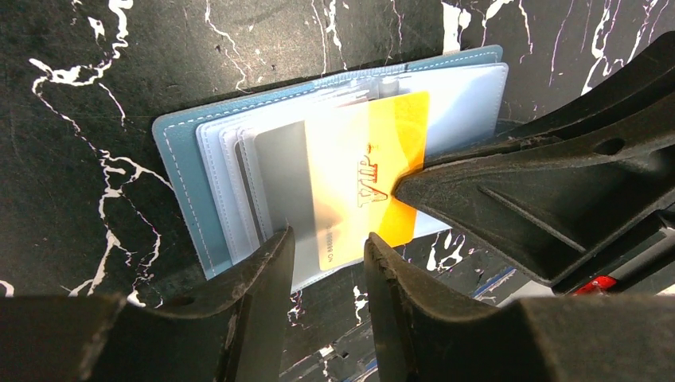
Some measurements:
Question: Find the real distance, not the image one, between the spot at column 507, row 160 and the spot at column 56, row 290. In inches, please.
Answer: 7.0 in

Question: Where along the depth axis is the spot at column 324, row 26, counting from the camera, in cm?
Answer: 12.4 cm

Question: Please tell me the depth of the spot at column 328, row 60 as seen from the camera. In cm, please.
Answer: 13.2 cm

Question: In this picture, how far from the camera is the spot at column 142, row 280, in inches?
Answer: 5.4 in

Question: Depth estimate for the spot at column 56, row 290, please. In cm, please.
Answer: 12.1 cm

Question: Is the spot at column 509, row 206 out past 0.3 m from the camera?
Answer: no

